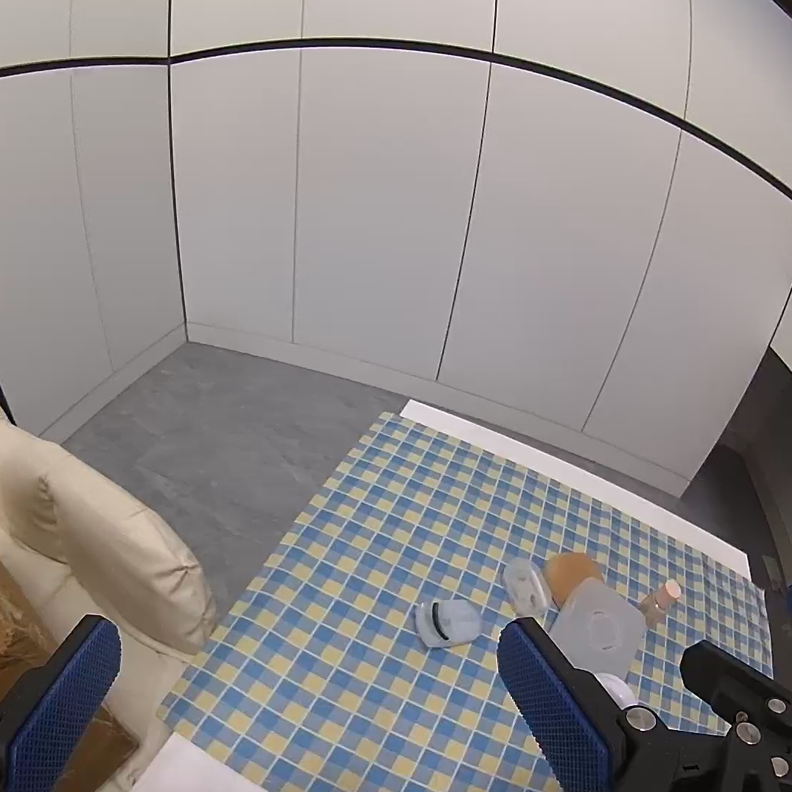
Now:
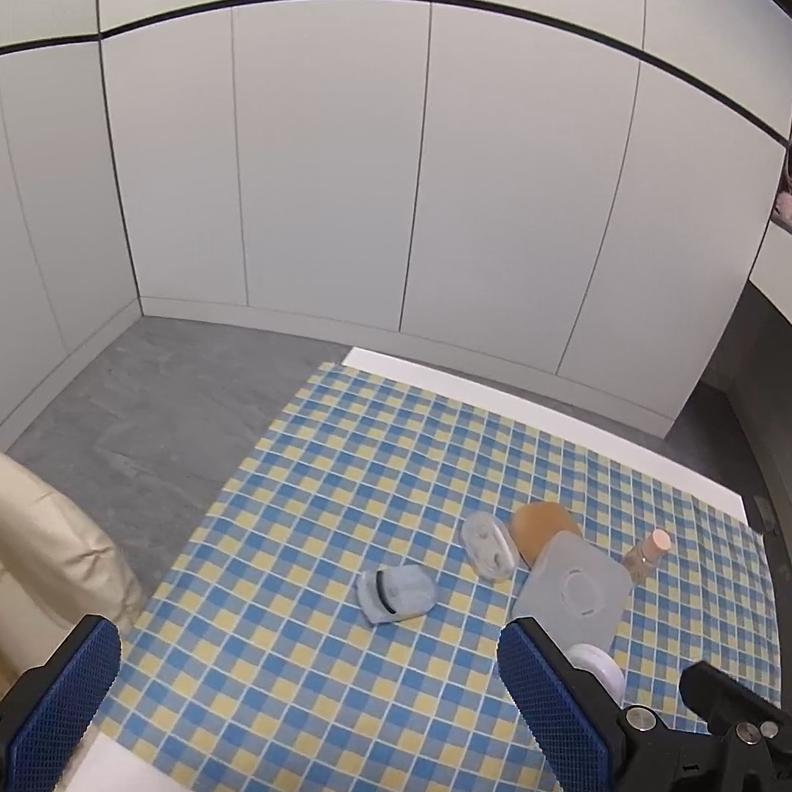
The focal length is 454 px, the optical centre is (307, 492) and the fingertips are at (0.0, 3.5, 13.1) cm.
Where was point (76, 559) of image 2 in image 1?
[166, 573]
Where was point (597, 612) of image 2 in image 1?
[616, 648]
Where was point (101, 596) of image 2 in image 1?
[184, 609]
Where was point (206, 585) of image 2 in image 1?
[281, 605]
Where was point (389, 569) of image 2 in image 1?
[442, 602]
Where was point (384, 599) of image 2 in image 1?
[439, 627]
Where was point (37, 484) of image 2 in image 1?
[130, 500]
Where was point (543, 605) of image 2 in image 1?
[569, 639]
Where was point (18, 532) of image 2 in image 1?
[105, 542]
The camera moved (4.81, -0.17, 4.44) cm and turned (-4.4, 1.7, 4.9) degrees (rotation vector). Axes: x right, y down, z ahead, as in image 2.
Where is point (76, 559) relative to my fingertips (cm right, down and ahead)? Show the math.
Same point in image 1: (166, 573)
Lens distortion: too large to triangulate
Depth ≈ 28.0 cm
Right of the camera ≈ -15.9 cm
Down from the camera ≈ 4.6 cm
From the fingertips = (right, down, depth) − fingertips = (-15.9, 4.6, 28.0) − (0.0, 3.5, 13.1) = (-15.9, 1.1, 14.9) cm
Between the fingers? no
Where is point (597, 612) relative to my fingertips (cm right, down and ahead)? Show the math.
Same point in image 1: (616, 648)
Lens distortion: too large to triangulate
Depth ≈ 26.9 cm
Right of the camera ≈ 20.9 cm
Down from the camera ≈ 8.6 cm
From the fingertips = (right, down, depth) − fingertips = (20.9, 8.6, 26.9) − (0.0, 3.5, 13.1) = (20.9, 5.1, 13.8) cm
Between the fingers? no
